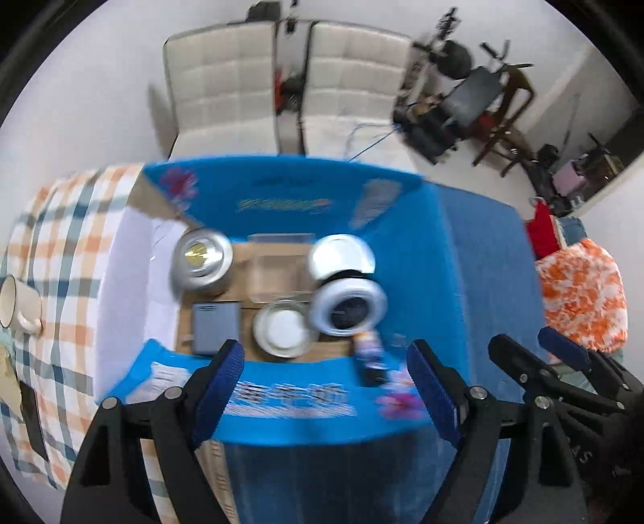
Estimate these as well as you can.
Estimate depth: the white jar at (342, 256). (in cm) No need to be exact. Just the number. 27
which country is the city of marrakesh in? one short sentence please marrakesh is in morocco.
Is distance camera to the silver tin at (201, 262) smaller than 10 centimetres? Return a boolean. false
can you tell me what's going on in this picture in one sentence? a wide-angle view from above shows black gripper arms over a table with tins, jars and a grey case on a blue plastic bag, with two white padded chairs behind it.
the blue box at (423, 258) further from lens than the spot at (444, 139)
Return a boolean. false
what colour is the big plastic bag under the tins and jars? bright blue
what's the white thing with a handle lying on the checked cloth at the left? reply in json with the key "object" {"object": "mug"}
